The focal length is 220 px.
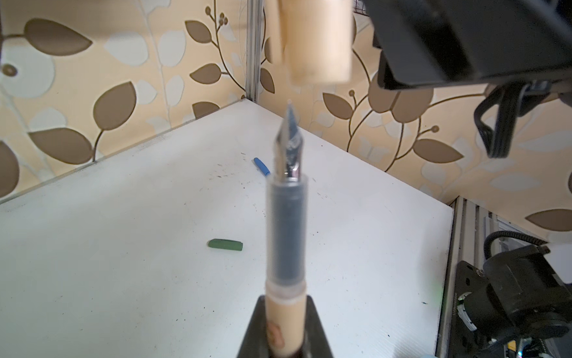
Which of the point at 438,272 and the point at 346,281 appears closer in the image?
the point at 346,281

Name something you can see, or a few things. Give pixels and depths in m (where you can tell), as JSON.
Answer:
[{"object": "beige cap", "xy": [311, 34], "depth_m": 0.042}, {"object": "beige pen", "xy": [286, 233]}]

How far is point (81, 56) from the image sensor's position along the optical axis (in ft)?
1.341

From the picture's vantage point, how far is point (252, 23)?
680 millimetres

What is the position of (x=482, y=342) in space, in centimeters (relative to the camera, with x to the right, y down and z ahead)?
(29.7, 23.1, 32.3)

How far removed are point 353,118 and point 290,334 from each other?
0.665 metres

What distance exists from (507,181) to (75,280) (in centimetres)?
86.4

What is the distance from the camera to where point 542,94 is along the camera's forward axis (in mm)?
107

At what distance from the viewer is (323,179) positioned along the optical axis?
21.46 inches

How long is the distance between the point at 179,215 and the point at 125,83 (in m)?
0.312

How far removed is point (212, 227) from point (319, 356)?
0.378m

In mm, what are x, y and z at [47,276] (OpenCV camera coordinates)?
(-349, 133, 313)

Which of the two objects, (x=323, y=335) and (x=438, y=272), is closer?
(x=323, y=335)

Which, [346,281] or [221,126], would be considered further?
[221,126]

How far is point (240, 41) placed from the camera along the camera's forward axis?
2.266 feet

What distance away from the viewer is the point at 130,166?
0.483 metres

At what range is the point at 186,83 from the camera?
0.604 metres

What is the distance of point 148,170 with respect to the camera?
48.1 centimetres
